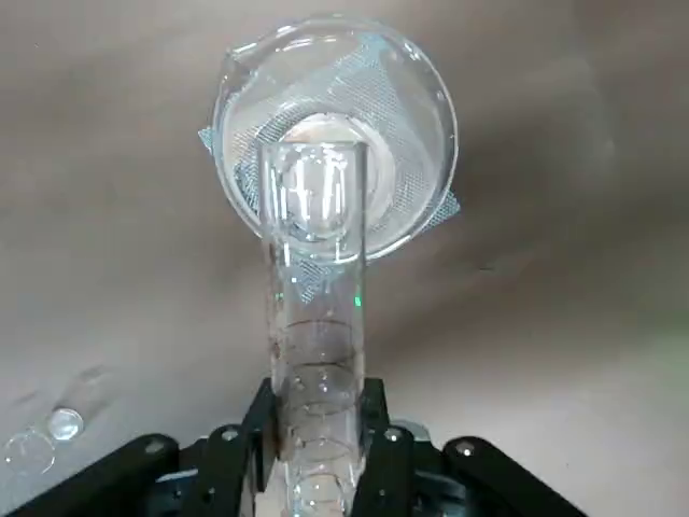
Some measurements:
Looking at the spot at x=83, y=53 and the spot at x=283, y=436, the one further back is the spot at x=83, y=53.
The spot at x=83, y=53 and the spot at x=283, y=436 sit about 39.7 centimetres from each other.
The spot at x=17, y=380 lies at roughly 38.5 centimetres from the camera.
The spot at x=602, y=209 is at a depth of 43.2 centimetres.
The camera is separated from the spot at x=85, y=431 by 39.5 centimetres.
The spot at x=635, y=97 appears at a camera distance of 42.5 centimetres.
